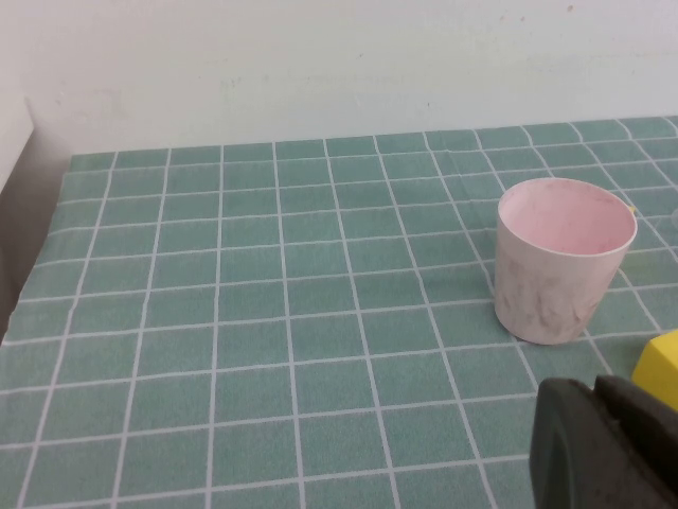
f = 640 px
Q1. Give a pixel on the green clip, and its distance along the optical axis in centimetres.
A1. Green clip not visible

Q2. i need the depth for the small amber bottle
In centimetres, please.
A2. Not visible

